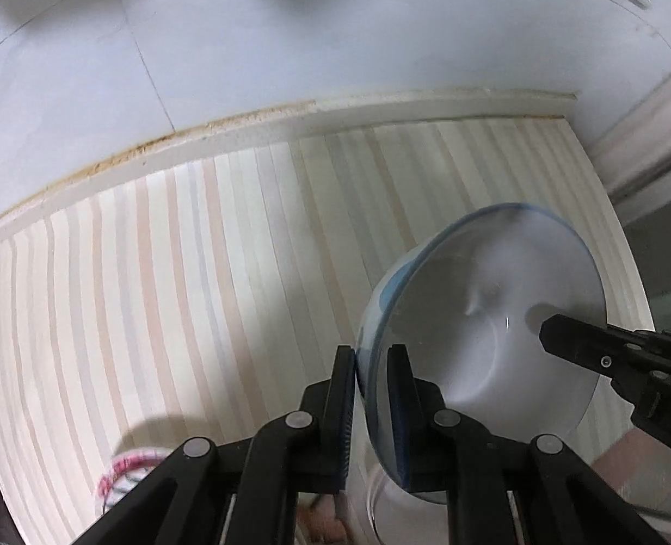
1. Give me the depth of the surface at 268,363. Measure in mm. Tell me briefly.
The surface at 268,363 sits 281 millimetres from the camera.
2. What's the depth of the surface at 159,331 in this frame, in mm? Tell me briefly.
The surface at 159,331 appears at a camera distance of 279 millimetres.
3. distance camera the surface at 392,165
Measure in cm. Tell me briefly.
From the viewpoint of this photo, the surface at 392,165 is 33.8 centimetres away.
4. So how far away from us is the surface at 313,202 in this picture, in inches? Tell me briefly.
The surface at 313,202 lies at roughly 12.6 inches from the camera.
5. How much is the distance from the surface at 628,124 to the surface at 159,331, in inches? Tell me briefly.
Straight-line distance, the surface at 628,124 to the surface at 159,331: 25.7 inches.
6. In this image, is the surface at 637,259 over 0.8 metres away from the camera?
no
